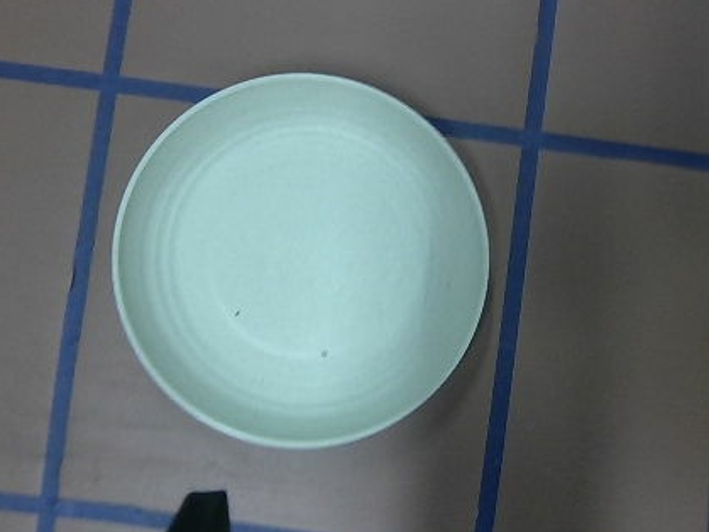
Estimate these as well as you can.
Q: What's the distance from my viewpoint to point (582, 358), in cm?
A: 43.6 centimetres.
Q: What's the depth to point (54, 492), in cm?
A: 45.8 centimetres.
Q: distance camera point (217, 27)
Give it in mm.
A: 448 millimetres.
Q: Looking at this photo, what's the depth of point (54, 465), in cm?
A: 45.8 centimetres.
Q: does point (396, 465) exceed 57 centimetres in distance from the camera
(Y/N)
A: N.
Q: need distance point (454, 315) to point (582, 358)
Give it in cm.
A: 7.8 centimetres.
